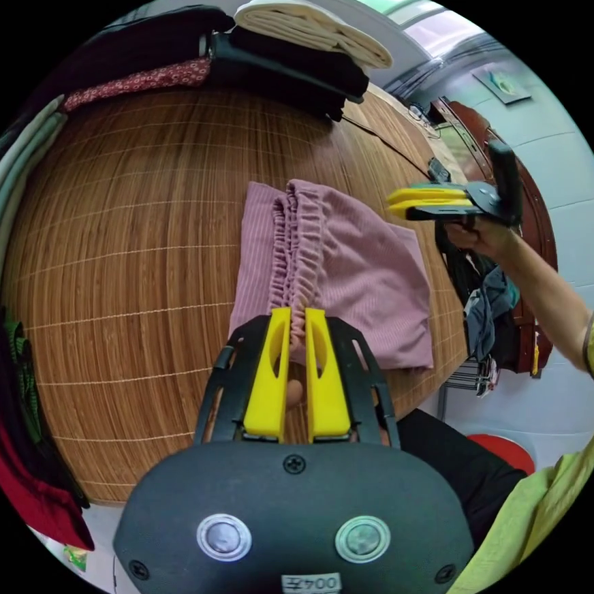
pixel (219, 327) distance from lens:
10 inches
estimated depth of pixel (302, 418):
10 inches
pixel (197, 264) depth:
10 inches
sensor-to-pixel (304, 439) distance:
10 inches
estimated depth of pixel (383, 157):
21 inches
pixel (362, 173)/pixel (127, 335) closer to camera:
Pixel (127, 335)
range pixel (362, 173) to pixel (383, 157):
9 inches
